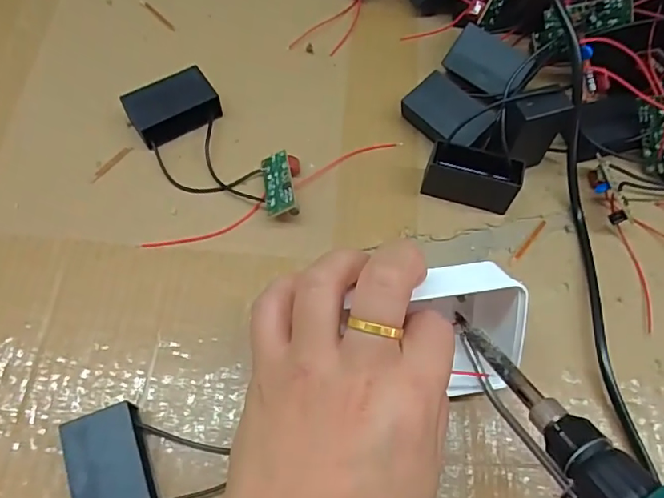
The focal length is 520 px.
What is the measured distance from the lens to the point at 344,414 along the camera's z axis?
16.8 cm

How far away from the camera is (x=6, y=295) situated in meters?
0.253

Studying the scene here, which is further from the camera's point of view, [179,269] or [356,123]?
[356,123]

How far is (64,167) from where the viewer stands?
28.7 cm

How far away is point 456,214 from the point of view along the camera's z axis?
28.3cm

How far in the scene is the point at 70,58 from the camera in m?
0.323

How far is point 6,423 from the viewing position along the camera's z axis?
0.226 meters

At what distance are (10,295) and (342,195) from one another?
0.175 metres

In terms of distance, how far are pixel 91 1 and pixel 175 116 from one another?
137 mm

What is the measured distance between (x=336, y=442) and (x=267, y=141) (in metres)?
0.185

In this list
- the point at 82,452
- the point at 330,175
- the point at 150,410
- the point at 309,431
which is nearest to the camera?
the point at 309,431

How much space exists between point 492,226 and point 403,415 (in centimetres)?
14.5

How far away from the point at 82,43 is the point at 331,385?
0.284 meters

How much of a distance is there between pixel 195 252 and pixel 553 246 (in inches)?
7.49

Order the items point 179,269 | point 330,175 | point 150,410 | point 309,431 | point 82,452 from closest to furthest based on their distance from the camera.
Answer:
1. point 309,431
2. point 82,452
3. point 150,410
4. point 179,269
5. point 330,175

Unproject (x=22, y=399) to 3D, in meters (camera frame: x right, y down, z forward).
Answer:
(-0.138, 0.067, 0.231)

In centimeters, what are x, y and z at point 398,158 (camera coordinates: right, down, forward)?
(3.8, -5.3, 29.9)

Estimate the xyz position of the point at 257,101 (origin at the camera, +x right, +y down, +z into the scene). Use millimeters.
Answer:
(-45, -89, 310)

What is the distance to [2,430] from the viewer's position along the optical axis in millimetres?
225

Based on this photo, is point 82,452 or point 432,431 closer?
point 432,431

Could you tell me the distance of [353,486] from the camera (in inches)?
6.51

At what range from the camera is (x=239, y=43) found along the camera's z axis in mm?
331
